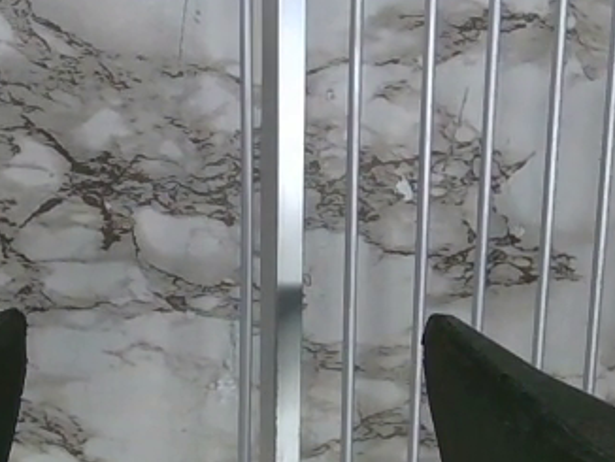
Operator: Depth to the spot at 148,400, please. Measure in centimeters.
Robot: Approx. 25.3 cm.
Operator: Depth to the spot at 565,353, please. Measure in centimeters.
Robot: Approx. 31.9 cm.
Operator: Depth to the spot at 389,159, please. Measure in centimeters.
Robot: Approx. 27.4 cm.
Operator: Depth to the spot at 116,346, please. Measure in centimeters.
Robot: Approx. 24.6 cm.
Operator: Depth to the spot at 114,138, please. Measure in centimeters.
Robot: Approx. 23.6 cm.
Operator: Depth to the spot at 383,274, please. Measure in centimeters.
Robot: Approx. 28.0 cm.
